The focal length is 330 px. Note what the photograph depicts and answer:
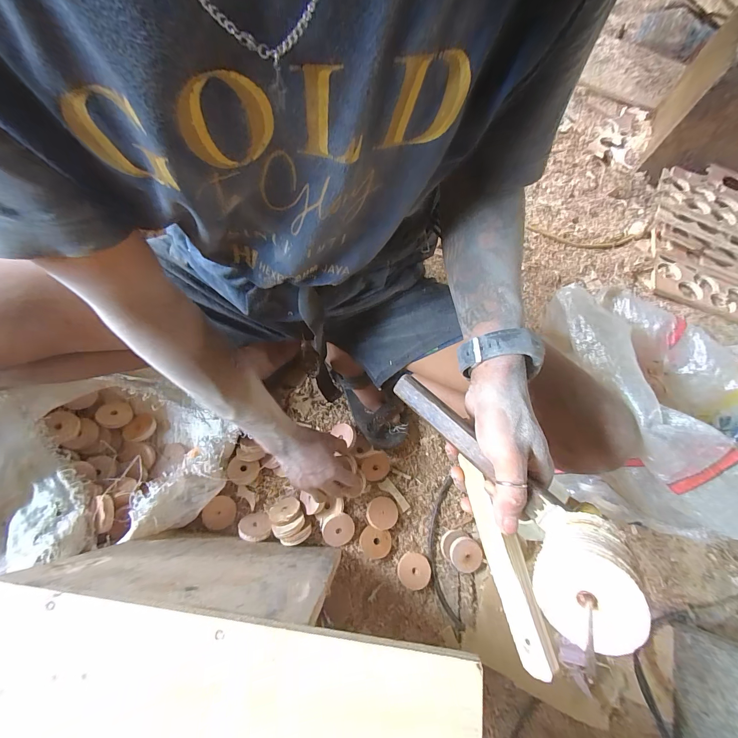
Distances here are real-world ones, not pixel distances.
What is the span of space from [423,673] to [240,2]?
400 mm

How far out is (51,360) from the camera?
1.184ft

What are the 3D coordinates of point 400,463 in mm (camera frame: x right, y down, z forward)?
(58, 172, 595)

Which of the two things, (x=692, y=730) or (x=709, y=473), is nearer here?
(x=709, y=473)

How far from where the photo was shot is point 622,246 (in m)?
0.862

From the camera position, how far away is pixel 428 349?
0.417 m

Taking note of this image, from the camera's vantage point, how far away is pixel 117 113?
0.163 metres

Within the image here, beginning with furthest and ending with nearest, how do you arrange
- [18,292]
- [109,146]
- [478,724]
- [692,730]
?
[692,730] > [18,292] > [478,724] > [109,146]

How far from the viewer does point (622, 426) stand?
14.19 inches

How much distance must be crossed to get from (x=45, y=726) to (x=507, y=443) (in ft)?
1.283

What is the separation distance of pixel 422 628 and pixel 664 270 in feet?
3.217

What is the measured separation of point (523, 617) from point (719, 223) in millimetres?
1043

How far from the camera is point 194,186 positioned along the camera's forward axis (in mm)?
204

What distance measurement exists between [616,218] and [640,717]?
3.593ft

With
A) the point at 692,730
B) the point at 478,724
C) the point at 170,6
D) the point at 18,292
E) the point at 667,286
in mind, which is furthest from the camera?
the point at 667,286

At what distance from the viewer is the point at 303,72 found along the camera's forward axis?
0.534 ft

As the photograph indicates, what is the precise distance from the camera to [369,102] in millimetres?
177

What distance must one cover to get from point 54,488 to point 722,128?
1640 millimetres

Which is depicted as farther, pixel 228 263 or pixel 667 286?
pixel 667 286

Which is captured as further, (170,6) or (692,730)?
(692,730)

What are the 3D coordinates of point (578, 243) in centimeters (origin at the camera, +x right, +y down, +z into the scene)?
(54.3, -32.6, 84.7)

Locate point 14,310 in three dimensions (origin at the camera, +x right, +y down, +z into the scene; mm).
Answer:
(-355, -58, 327)

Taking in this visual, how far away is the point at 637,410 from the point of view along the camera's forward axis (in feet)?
1.245
